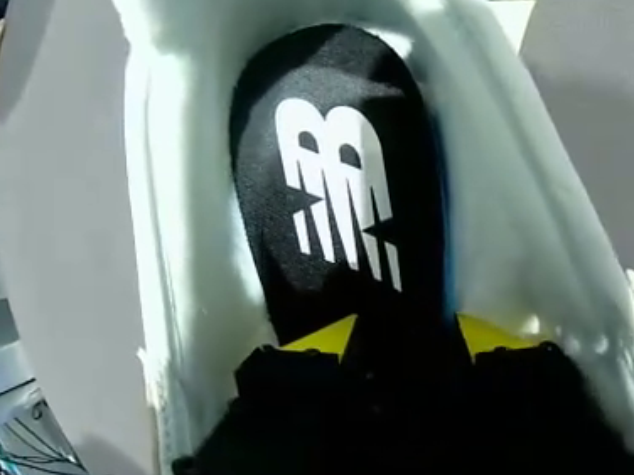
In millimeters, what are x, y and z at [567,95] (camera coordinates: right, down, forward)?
(98, -56, 108)

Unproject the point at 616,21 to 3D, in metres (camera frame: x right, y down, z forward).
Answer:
(0.128, -0.095, 0.094)

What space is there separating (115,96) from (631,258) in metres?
0.274

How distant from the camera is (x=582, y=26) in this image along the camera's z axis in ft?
0.330

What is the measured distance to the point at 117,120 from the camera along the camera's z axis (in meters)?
0.174

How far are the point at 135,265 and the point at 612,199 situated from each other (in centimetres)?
23.0

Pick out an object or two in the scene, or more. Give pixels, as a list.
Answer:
- black insole [339,186]

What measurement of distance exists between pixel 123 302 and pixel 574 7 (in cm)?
27.3

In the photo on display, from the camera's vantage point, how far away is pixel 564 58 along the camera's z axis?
0.106 meters

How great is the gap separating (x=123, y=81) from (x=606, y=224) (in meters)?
0.252

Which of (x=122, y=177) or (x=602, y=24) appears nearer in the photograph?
(x=602, y=24)

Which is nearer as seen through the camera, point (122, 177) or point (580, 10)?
point (580, 10)

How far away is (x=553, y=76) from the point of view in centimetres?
10.9

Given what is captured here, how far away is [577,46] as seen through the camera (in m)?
0.103

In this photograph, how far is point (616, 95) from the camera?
0.101m

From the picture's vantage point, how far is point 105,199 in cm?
18.1

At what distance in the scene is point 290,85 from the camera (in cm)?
10.3
